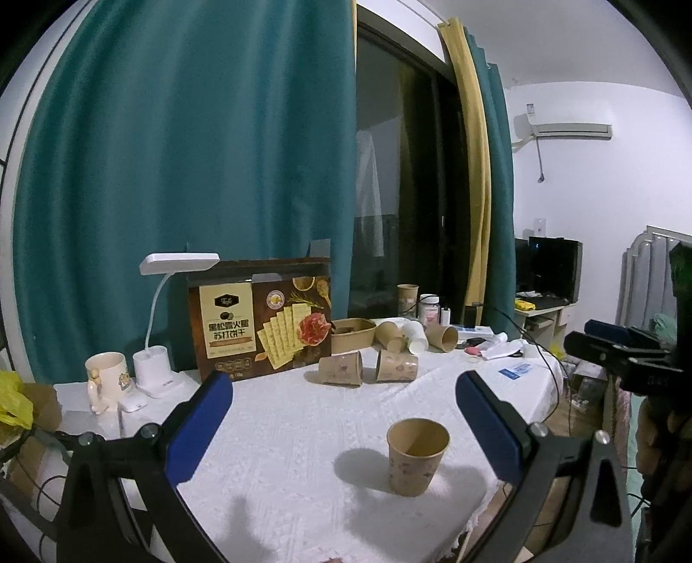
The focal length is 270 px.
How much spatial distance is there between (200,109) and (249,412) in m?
0.678

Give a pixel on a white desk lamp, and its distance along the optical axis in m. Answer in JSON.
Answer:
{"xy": [157, 364], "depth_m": 0.451}

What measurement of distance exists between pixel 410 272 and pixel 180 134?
1329mm

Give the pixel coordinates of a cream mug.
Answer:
[105, 379]

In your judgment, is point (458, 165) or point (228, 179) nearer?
point (228, 179)

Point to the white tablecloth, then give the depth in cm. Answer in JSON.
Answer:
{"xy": [302, 455], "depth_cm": 33.5}

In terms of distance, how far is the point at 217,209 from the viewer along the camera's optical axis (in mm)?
554

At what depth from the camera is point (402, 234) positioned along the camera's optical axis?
1524 millimetres

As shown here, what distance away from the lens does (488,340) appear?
71.8 cm

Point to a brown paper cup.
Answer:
[417,455]

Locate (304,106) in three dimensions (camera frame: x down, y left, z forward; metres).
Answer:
(-0.523, 0.106, 0.599)

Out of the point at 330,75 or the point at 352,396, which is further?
the point at 330,75

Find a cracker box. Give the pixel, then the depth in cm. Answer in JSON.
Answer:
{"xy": [261, 318], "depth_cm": 55.3}

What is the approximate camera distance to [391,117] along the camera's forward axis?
4.795 feet

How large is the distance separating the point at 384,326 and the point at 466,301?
2.118 feet

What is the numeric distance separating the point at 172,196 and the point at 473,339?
0.898 m

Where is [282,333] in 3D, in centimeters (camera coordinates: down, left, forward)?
(8.6, 13.7, 58.9)

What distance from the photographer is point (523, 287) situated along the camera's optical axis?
163.6 centimetres

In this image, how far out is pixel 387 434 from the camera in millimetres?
273

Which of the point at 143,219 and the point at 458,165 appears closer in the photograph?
the point at 143,219

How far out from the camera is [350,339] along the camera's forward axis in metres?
0.723

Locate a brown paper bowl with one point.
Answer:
(352, 333)

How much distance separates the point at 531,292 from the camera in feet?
5.018
